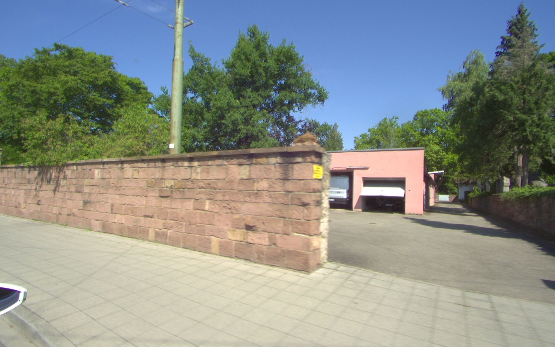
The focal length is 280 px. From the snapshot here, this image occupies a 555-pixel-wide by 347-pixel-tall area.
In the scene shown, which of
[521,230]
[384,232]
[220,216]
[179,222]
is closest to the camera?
[220,216]

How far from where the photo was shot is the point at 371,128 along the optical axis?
77.1 m

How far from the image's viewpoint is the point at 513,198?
12758 mm

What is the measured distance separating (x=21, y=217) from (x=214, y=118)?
15.4 metres

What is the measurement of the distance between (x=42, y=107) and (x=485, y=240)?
2699 centimetres

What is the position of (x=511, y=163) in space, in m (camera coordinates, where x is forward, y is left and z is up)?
(17.98, -14.80, 0.95)

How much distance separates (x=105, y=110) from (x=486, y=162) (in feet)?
91.9

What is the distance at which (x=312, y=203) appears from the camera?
5256mm

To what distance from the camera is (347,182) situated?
2144 cm

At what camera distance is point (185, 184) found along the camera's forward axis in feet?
19.9

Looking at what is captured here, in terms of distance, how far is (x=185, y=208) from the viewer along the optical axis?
19.7 feet

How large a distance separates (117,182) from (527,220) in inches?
584

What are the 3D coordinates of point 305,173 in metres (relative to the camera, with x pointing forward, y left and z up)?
(4.96, -0.49, 0.09)

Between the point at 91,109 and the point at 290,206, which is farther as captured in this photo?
the point at 91,109

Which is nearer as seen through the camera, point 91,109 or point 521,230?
point 521,230

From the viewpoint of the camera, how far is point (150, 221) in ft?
21.7

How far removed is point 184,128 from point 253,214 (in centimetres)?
2474

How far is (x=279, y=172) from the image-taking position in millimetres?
4814

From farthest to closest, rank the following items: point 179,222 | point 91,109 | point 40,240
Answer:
point 91,109 > point 40,240 > point 179,222

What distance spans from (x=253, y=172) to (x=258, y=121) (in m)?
20.6

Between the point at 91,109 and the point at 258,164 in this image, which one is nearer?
the point at 258,164

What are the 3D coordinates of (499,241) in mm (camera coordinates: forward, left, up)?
(8564, -6680, -1823)

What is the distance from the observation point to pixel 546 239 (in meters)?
9.15
